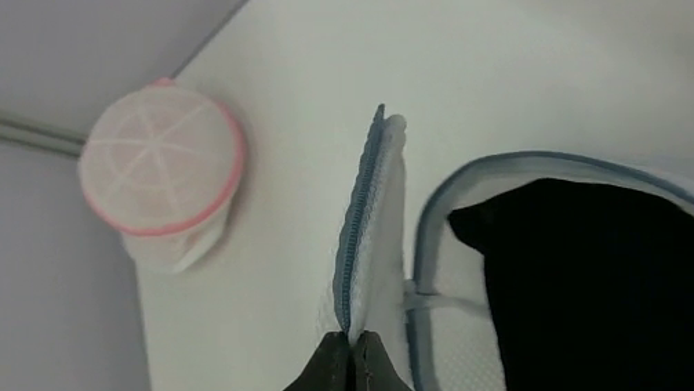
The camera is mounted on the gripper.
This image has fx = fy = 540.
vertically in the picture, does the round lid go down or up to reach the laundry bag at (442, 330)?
down
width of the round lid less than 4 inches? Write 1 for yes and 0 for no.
0
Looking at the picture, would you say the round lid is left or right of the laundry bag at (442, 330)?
left
